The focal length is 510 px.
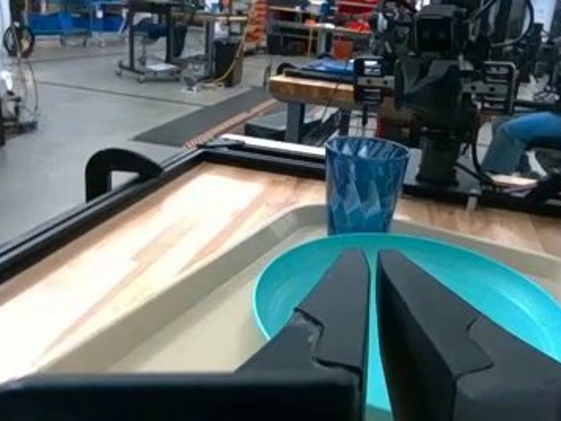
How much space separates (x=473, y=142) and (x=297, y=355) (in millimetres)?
693

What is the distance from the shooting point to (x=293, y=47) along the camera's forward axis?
482.2 cm

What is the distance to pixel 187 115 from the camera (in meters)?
4.17

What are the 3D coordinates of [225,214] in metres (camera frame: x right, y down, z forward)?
(-0.063, 0.004, 0.618)

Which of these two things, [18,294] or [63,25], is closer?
[18,294]

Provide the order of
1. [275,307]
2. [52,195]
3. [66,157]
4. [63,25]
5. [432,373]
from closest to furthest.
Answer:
[432,373]
[275,307]
[52,195]
[66,157]
[63,25]

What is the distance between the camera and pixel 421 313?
0.241ft

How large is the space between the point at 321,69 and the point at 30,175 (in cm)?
179.9

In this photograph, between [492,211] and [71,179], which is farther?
[71,179]

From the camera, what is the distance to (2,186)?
2668mm

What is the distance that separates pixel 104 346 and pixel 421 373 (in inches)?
12.83

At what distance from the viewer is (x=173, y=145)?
344.2 centimetres

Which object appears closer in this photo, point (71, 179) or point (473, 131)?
point (473, 131)

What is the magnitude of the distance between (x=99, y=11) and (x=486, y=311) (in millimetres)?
5779

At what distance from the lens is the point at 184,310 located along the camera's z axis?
0.42m

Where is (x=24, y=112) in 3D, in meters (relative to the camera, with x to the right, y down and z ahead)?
(-1.793, -0.699, 3.759)

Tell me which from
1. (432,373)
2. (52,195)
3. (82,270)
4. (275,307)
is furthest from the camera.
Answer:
(52,195)

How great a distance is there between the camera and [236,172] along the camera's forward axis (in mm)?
766

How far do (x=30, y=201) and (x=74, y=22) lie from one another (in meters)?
3.45

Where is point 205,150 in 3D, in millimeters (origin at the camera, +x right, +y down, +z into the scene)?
(-114, -94, 801)

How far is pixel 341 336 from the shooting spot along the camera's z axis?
67 mm

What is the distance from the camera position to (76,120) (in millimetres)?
3861

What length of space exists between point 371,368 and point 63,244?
13.05 inches
